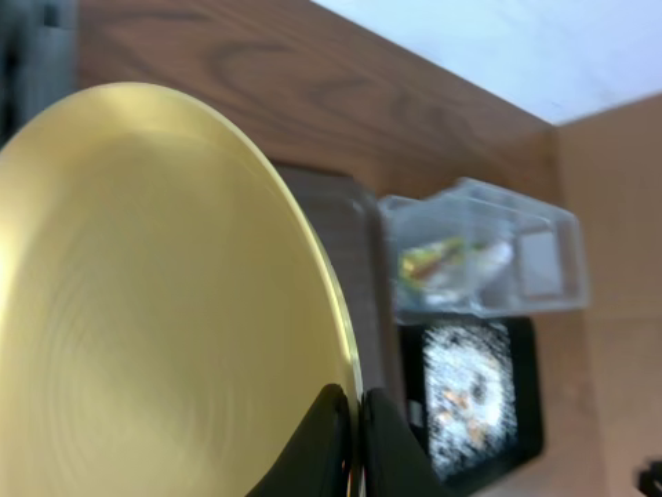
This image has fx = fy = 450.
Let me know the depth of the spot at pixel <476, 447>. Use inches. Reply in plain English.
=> The estimated depth of the spot at pixel <476, 447> from the camera is 21.4 inches.
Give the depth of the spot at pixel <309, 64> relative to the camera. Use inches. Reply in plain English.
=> The spot at pixel <309, 64> sits 17.8 inches from the camera.
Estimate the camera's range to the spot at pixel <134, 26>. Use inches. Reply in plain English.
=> The image puts the spot at pixel <134, 26> at a depth of 13.2 inches.
